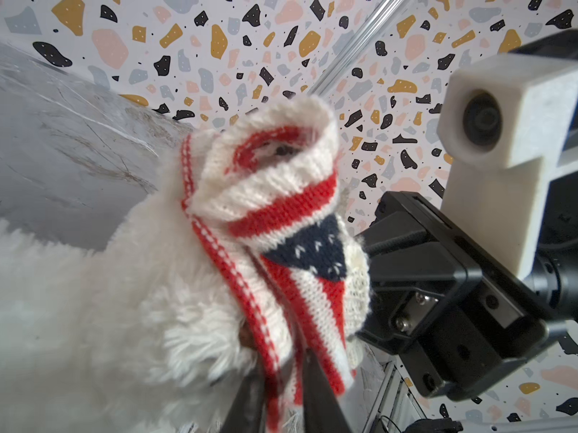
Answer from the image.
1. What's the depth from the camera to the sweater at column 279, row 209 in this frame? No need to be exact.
7 cm.
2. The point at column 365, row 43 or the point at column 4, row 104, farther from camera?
The point at column 365, row 43.
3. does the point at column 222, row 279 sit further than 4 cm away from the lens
Yep.
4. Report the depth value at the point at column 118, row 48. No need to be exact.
46 cm.
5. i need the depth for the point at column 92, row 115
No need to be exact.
40 cm.
